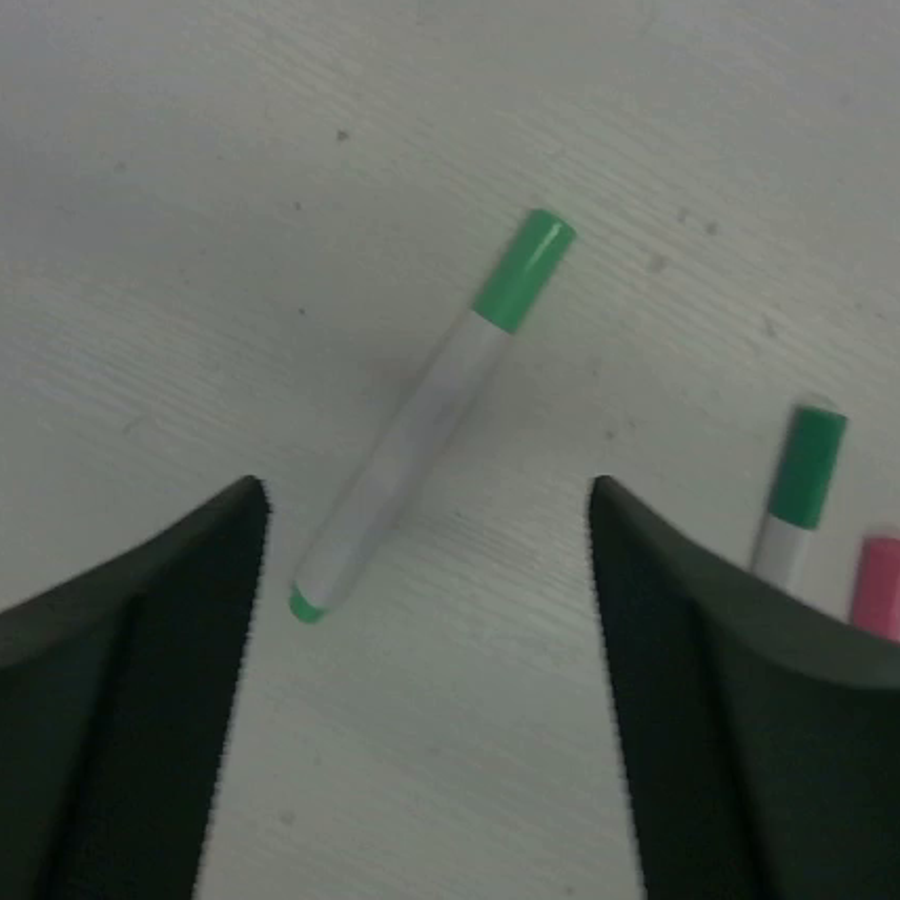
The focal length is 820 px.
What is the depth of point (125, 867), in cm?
8.8
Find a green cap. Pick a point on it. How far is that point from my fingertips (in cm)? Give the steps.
Where the fingertips would meet: at (417, 537), depth ≈ 14.8 cm
Green cap: at (545, 236), depth ≈ 20.2 cm
Forward = object depth - fingertip depth = 20.2 - 14.8 = 5.4 cm
Right of the fingertips ≈ 2.8 cm
Down from the fingertips ≈ -6.5 cm
Total distance = √(forward² + right² + down²) = √(5.4² + 2.8² + (-6.5)²) = 8.9 cm
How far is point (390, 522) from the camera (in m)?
0.220
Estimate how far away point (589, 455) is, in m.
0.217
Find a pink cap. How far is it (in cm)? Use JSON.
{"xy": [886, 564], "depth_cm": 21.7}
